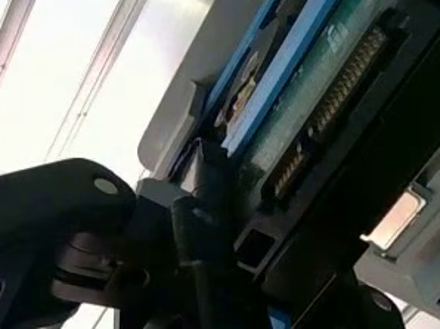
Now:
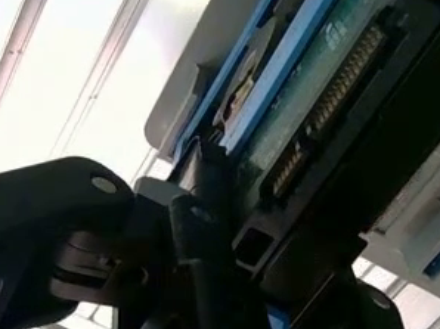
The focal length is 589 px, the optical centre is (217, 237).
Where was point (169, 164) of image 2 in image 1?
hidden
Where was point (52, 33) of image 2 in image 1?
[37, 46]
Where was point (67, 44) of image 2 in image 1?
[54, 59]
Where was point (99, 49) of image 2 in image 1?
[89, 63]
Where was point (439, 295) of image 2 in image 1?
out of view
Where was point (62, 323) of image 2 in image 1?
out of view
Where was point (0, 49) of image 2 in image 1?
out of view
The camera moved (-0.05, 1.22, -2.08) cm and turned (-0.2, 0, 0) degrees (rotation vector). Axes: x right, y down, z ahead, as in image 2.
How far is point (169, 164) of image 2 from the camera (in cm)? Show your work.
Match in image 1: hidden, so can't triangulate
Estimated depth ≈ 30.3 cm
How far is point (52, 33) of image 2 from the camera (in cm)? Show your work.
Match in image 1: (37, 46)
Lens distortion: small
Without the rotation = (37, 46) rotated by (0.2, 0, 0) degrees = (37, 44)
Disparity in x = 37 − 52 = -15 px
Pixels from centre = 37 − 217 = -180 px
Depth = (focal length × move right − pixels from centre × move ahead) / disparity = (589 × (-0.05) − (-180) × (-2.08)) / (-15) = (-29.45 − 374.4) / (-15) = -403.85 / (-15) = 26.9 cm
